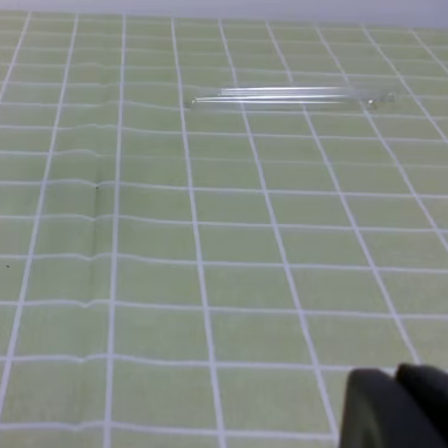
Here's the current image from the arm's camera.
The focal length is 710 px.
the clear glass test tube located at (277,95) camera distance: 58 centimeters
